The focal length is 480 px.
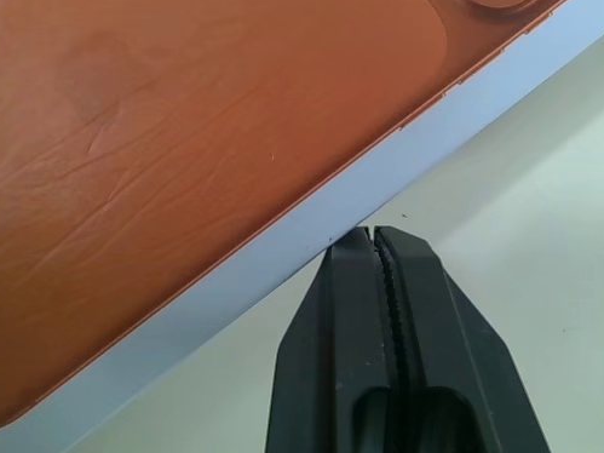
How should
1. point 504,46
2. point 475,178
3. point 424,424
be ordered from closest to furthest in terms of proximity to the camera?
1. point 424,424
2. point 504,46
3. point 475,178

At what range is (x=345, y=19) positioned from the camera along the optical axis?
0.324ft

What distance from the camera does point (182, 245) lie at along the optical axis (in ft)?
0.318

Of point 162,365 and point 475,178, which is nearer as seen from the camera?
point 162,365

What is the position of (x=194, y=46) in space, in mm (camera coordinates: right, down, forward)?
(-22, -37, 99)

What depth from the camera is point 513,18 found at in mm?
97

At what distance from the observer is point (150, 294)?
97 millimetres

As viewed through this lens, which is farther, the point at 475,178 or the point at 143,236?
the point at 475,178

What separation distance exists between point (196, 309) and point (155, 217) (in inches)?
0.87

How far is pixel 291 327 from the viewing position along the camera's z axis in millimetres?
72

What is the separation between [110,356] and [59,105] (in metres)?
0.051

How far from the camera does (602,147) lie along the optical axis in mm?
136

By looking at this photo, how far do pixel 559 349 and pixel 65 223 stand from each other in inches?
5.18

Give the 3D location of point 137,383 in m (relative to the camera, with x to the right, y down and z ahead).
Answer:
(-0.030, 0.028, 0.089)

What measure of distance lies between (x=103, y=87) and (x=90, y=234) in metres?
0.030

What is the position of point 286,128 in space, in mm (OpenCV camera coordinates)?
(-3, -20, 98)

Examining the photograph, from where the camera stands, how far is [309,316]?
0.073 m

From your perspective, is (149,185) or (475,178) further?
(475,178)

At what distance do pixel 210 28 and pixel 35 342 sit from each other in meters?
0.072

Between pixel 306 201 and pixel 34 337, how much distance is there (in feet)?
0.197

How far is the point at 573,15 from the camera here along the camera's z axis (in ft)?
0.284

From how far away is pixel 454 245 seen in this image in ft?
0.447

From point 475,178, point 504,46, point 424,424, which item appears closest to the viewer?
point 424,424
